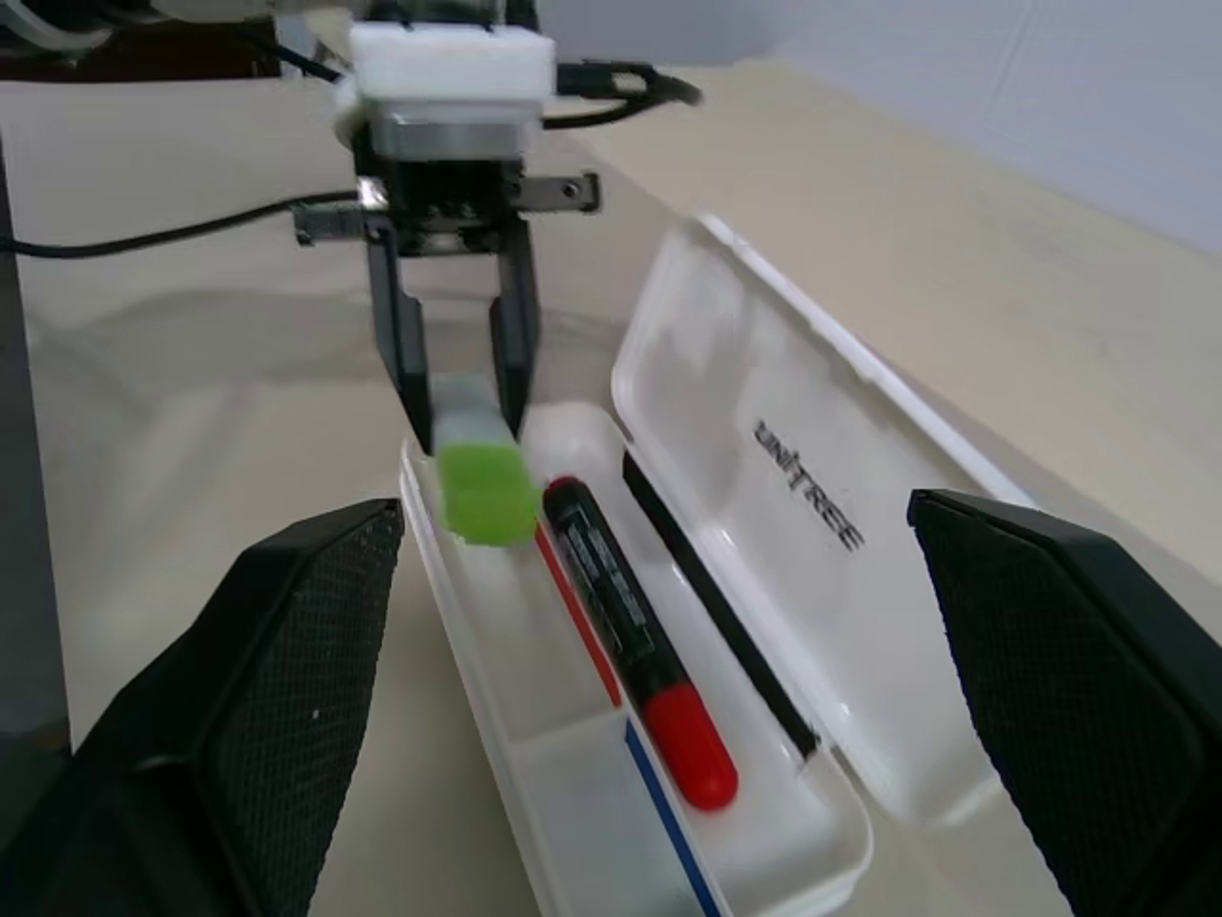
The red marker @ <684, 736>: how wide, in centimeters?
1.7 centimeters
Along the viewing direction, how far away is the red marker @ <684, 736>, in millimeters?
212 millimeters
